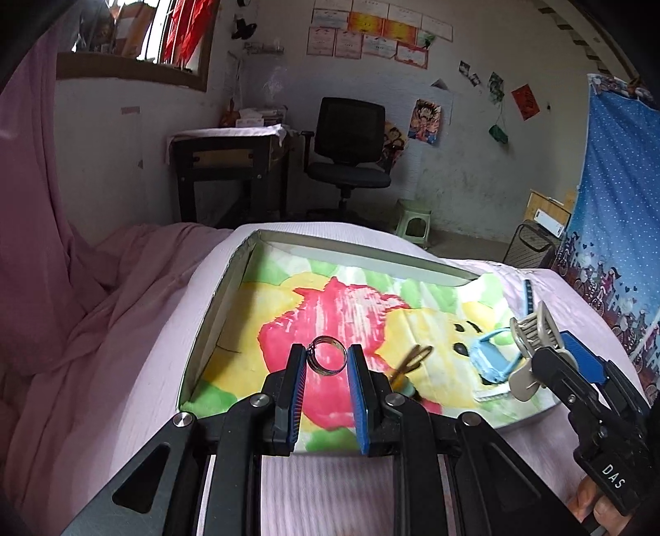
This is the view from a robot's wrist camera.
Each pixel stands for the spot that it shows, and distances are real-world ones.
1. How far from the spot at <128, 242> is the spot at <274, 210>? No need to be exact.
~1.5 m.
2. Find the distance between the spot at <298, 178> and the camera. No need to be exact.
~1.9 m.
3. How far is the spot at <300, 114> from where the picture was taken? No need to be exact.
~1.6 m.
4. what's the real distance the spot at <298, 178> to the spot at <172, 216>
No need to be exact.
~1.2 m.
